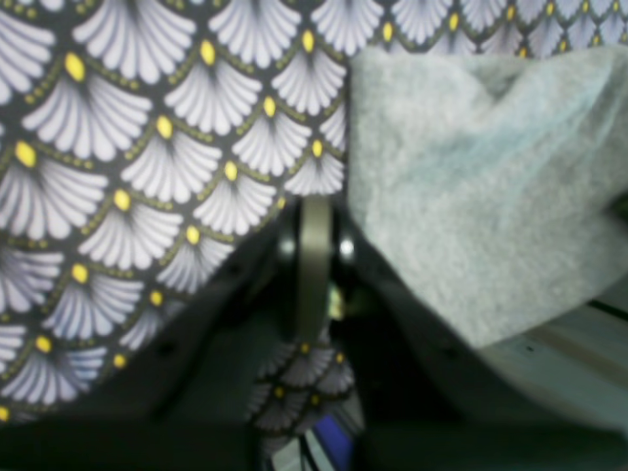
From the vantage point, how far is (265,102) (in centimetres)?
13.3

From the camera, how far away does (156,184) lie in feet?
0.40

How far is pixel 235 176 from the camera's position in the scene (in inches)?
5.35

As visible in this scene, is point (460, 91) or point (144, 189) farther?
point (460, 91)

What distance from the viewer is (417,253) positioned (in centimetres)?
17.8

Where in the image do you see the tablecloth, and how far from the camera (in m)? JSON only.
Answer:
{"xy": [77, 164], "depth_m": 0.107}

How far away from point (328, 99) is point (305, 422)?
0.17 metres

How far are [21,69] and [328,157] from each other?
0.11 m

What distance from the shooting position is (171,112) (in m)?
0.12

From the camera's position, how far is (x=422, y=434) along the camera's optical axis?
0.146 feet

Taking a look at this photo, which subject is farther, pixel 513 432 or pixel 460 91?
pixel 460 91

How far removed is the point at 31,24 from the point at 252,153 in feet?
0.24

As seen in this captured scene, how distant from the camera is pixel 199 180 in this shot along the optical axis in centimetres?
12.9

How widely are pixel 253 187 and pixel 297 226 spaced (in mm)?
46

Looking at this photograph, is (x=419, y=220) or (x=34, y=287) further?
(x=419, y=220)

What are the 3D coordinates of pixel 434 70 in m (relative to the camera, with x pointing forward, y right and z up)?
(0.152, 0.051, 0.070)

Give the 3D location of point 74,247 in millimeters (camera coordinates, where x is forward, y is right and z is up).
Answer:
(113, -78, -4)

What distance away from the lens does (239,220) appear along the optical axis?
0.14m

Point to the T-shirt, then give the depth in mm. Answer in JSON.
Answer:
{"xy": [502, 182], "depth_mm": 192}
